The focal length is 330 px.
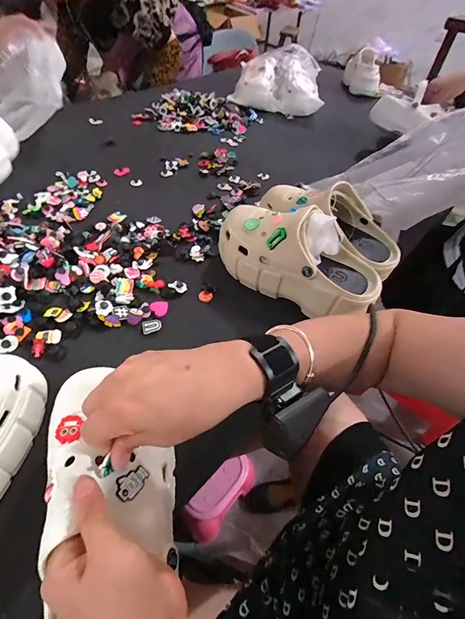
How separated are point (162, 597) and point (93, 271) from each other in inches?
16.77

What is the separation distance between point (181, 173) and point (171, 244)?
0.266 meters

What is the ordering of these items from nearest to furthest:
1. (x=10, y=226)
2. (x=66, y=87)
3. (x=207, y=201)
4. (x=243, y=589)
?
(x=243, y=589)
(x=10, y=226)
(x=207, y=201)
(x=66, y=87)

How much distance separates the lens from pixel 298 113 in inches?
41.26

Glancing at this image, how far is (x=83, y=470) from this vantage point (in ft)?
0.862

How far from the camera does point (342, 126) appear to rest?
1.005m

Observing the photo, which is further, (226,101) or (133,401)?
(226,101)

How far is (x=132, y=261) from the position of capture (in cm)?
55.2

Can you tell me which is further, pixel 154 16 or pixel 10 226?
pixel 154 16

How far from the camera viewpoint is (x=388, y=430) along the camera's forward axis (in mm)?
592

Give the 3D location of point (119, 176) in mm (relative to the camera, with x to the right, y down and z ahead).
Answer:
(-251, -296, 737)

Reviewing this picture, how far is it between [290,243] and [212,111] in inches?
27.04

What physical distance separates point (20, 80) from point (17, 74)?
0.074 feet

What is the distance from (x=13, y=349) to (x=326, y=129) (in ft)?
3.212

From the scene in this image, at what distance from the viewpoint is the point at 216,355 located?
265mm

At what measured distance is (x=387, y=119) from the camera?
2.676 ft

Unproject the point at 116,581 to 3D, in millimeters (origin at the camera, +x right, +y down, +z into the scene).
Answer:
(-74, 172, 210)

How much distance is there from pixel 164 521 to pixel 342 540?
0.196 m

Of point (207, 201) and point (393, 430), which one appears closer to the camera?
point (393, 430)

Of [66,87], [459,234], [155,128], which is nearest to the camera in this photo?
[459,234]

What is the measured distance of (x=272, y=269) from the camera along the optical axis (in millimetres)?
489

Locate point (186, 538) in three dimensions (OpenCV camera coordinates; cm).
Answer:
(-12.8, 63.4, 91.8)

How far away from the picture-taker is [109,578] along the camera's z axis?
0.211 metres
